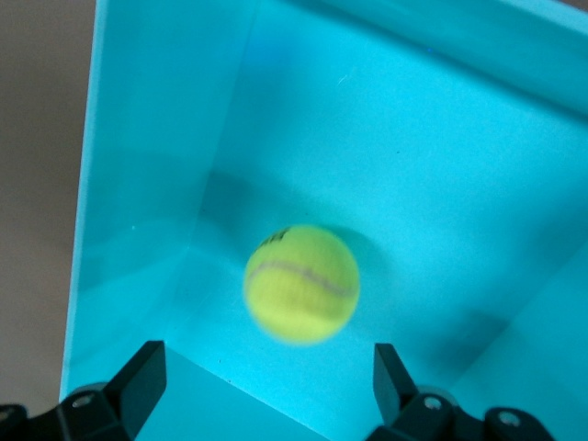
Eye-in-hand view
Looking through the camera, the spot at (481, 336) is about 22.4 centimeters away.
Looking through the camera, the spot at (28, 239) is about 31.3 centimeters away.
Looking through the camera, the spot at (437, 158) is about 19.3 centimeters away.
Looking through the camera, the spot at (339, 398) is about 28.1 centimeters away.
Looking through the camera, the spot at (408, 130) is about 19.2 centimeters away.
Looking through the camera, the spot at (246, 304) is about 27.1 centimeters away.
